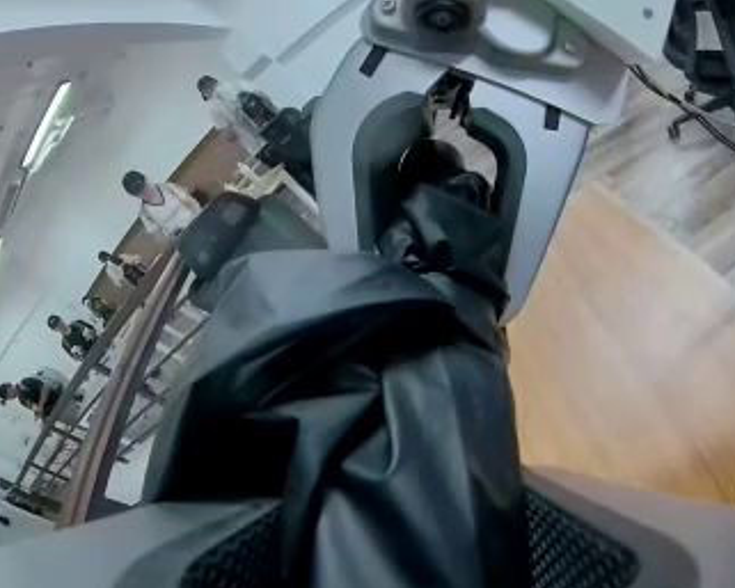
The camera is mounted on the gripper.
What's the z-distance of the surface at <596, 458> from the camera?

Approximately 27 cm

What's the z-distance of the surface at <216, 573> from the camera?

Approximately 7 cm

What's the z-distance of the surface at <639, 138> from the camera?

Approximately 144 cm

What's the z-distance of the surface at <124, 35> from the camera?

Approximately 174 cm

